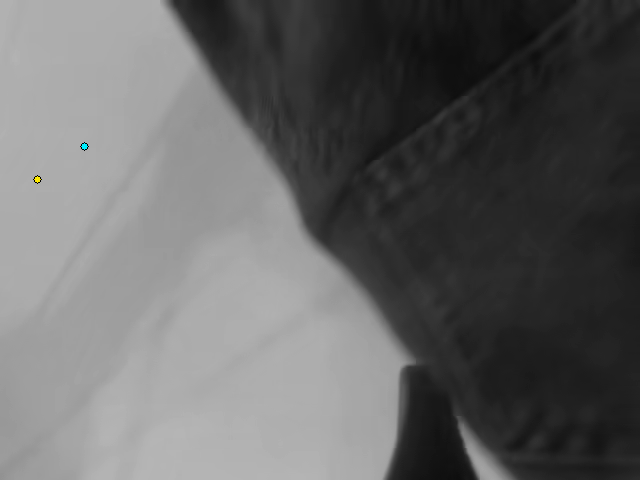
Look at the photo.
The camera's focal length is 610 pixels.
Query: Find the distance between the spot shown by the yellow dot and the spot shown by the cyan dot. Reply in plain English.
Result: Around 4.2 centimetres.
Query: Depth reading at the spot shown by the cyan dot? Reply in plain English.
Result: 35.1 centimetres, roughly.
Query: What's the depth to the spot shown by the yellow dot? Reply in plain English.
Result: Roughly 36.8 centimetres from the viewpoint.
